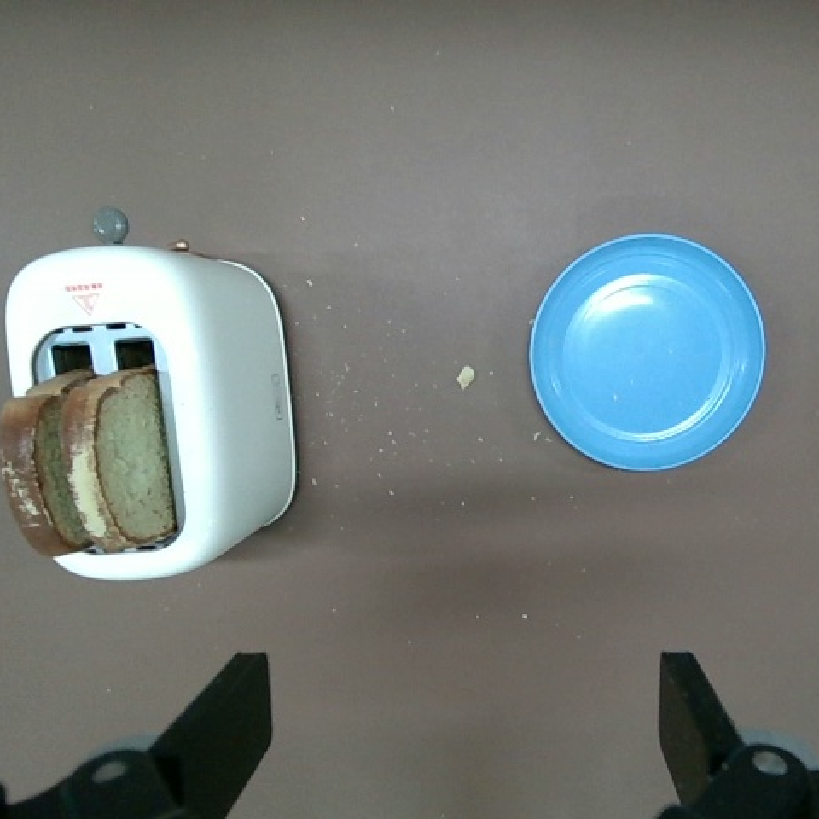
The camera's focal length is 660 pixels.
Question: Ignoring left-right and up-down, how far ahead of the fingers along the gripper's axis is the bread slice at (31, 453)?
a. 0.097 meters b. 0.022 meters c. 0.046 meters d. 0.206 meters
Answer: d

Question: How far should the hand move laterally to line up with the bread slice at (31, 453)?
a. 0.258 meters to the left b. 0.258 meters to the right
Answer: a

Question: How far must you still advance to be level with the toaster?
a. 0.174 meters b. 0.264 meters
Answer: b

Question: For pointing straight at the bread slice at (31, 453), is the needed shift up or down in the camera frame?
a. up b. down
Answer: a

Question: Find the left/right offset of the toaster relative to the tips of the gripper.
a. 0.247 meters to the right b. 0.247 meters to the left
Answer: b

